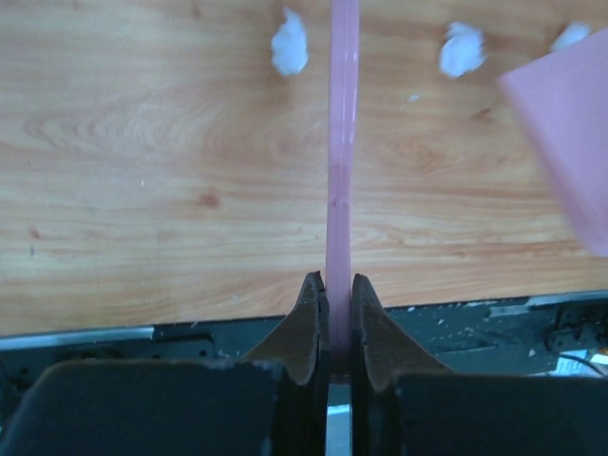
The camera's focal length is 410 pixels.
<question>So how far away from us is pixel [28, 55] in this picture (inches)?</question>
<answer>11.6 inches.</answer>
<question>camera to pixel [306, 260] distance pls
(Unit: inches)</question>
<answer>15.3 inches.</answer>
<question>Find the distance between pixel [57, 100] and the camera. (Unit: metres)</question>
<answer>0.307 metres.</answer>
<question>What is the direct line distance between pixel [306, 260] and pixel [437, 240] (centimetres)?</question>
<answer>13.8 centimetres.</answer>
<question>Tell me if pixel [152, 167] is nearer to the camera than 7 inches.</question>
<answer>No.</answer>
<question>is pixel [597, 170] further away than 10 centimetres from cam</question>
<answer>Yes.</answer>
